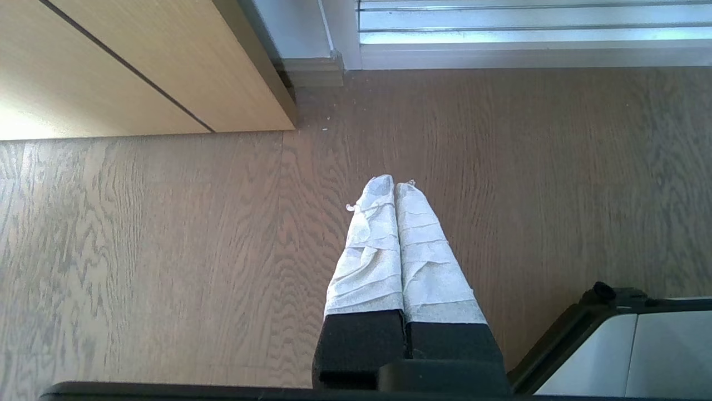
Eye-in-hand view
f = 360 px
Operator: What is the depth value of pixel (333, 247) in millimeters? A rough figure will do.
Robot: approximately 646 millimeters
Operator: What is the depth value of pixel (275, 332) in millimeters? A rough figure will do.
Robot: approximately 626 millimeters
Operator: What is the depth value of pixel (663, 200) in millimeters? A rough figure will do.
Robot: approximately 629 millimeters
